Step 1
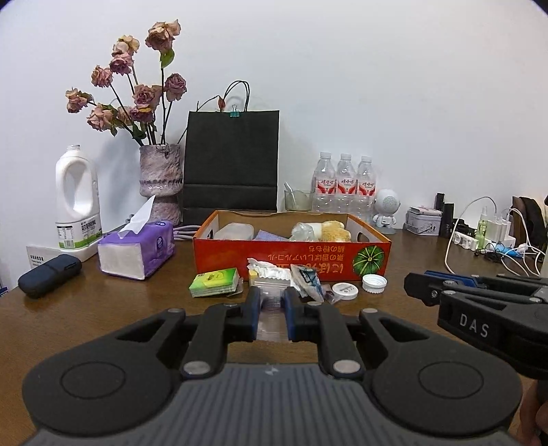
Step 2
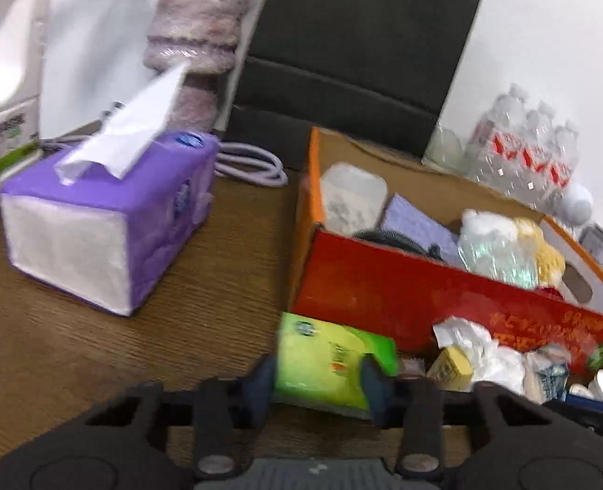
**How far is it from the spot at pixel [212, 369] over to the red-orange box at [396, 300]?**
About 10.2cm

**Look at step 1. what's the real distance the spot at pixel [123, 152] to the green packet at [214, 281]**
About 67.7cm

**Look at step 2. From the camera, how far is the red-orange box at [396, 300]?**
About 17.9cm

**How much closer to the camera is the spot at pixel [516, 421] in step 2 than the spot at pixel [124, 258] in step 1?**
30.0cm

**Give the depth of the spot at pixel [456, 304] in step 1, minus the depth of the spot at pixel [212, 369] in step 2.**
-6.4cm

